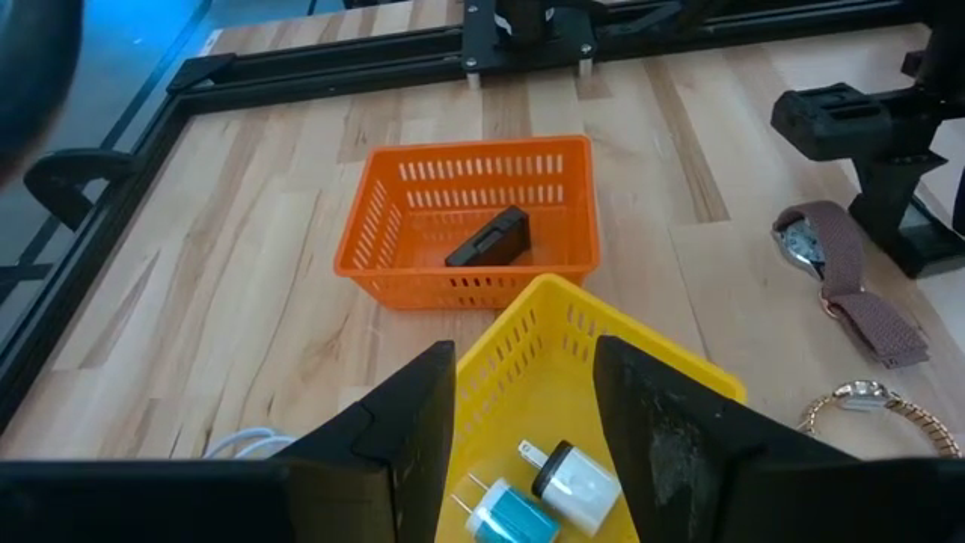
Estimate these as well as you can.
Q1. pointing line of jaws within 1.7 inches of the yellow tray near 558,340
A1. no

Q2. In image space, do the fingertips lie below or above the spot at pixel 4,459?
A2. In the image, the fingertips are above the spot at pixel 4,459.

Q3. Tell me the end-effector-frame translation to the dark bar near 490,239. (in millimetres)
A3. In the end effector's frame, the offset from the fingertips to the dark bar near 490,239 is 8 millimetres left, 31 millimetres down and 213 millimetres forward.

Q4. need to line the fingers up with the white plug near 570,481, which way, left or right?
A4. Horizontally, the white plug near 570,481 is offset from the gripper to the right.

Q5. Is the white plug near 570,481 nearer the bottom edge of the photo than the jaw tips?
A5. Yes.

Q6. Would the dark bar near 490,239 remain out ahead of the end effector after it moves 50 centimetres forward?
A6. no

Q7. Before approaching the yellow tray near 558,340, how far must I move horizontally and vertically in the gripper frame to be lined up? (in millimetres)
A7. Aligning the claw with the yellow tray near 558,340 in gripper coordinates takes 32 millimetres right and 77 millimetres down.

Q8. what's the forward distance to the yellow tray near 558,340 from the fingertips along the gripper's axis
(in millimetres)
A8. Along where the gripper points, the separation between its tips and the yellow tray near 558,340 is 159 millimetres.

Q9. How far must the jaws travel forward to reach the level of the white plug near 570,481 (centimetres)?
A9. The axial distance from the jaws to the white plug near 570,481 is 8.1 centimetres.

